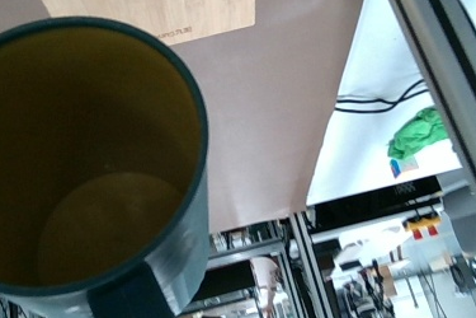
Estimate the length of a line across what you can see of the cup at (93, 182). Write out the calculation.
Physical size ≈ 7.4 cm
Edges: (14, 300), (178, 58)
Apparent size = √((178 − 14)² + (300 − 58)²) = 292 px
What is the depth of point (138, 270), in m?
0.117
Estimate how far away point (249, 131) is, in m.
0.985
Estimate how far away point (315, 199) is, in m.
1.567
